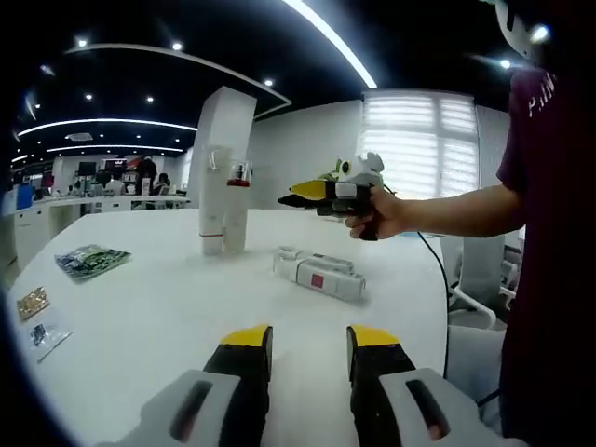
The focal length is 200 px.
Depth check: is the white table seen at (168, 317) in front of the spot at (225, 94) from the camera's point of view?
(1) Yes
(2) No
1

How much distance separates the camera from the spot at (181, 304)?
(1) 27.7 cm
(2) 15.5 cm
2

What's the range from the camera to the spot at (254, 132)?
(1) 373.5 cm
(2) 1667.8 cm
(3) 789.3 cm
1

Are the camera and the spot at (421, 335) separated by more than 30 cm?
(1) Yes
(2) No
2

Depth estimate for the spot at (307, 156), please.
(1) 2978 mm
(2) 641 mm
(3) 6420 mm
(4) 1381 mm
1

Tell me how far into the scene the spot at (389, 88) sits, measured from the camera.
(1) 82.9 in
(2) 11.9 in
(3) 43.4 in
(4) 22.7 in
1

